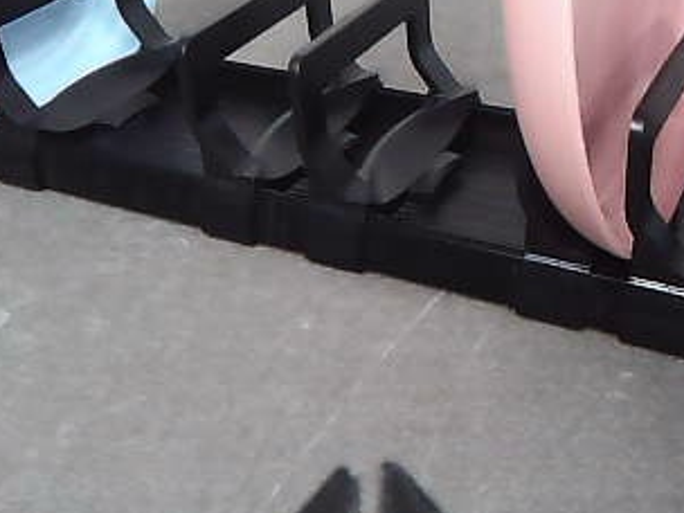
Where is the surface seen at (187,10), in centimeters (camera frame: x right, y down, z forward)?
(-9.4, -15.1, 62.6)

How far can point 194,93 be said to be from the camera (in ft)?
1.245

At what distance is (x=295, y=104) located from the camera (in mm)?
356

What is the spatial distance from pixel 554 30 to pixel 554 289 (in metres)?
0.104

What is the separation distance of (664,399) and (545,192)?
0.240ft

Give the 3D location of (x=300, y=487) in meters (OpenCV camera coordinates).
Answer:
(-0.012, 0.065, 0.288)

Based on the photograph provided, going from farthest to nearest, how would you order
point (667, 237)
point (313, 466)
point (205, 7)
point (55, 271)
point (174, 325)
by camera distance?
point (205, 7), point (55, 271), point (174, 325), point (667, 237), point (313, 466)

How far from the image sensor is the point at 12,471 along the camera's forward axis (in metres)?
0.301

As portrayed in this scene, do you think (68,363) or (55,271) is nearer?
(68,363)

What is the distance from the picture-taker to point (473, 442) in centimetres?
29.9

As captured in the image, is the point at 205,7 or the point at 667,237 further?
the point at 205,7

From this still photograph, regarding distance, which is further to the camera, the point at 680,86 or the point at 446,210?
the point at 446,210

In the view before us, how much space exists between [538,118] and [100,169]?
0.209 m

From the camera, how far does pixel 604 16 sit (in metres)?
0.364

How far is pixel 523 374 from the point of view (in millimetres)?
322

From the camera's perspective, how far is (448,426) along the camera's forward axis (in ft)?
1.002

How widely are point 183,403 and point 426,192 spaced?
13.8 cm

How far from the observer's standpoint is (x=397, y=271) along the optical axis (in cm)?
37.0

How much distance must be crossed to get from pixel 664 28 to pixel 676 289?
5.56 inches

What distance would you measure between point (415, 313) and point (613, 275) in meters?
0.069

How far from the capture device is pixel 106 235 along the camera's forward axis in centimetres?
40.8

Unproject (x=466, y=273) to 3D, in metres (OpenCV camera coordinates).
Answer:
(0.044, 0.006, 0.354)

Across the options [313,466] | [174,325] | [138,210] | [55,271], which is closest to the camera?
[313,466]
